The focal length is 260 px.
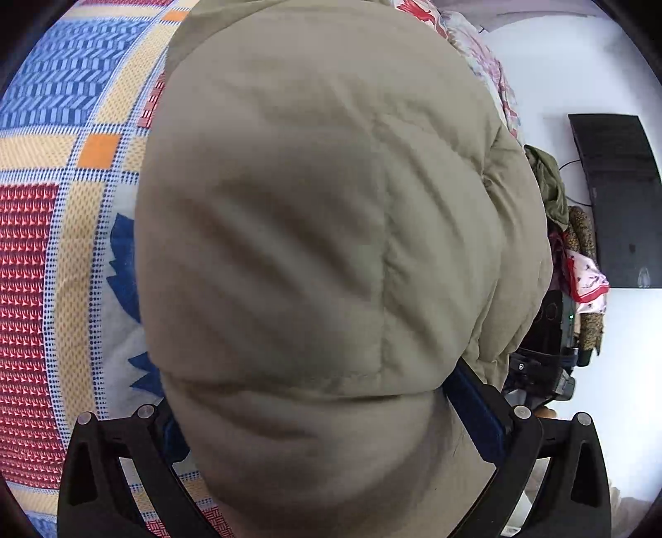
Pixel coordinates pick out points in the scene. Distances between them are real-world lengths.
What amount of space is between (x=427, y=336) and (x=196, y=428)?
0.076 m

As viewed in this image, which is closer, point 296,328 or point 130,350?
point 296,328

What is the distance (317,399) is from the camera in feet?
0.210

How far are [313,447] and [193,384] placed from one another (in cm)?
3.8

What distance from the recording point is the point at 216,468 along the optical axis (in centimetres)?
6.0

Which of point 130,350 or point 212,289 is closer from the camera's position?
point 212,289

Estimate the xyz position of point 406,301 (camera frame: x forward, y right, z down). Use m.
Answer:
(0.068, 0.020, 0.005)

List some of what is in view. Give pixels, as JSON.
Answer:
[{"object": "patchwork bedspread", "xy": [54, 257]}]

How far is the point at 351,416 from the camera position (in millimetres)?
67

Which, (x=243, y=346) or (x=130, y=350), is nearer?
(x=243, y=346)

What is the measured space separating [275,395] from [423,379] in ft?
0.155

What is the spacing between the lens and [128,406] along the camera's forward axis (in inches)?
3.08

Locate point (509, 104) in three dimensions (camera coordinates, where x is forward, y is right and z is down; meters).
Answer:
(0.558, 0.614, -0.620)

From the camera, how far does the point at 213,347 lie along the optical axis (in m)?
0.058

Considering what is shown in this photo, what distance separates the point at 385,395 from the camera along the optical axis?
0.073 meters

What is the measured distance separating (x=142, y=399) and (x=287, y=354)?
0.287 ft

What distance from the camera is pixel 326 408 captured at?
64 millimetres

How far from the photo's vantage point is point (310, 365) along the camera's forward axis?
62 millimetres
